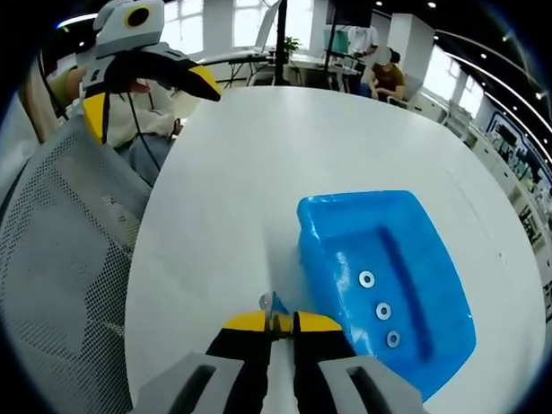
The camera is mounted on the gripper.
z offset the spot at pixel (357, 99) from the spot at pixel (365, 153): 254 mm
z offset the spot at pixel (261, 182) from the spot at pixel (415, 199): 79 mm
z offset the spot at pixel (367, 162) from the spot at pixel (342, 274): 121 mm
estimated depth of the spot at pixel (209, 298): 134 mm
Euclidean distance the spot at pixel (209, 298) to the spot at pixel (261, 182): 139 mm
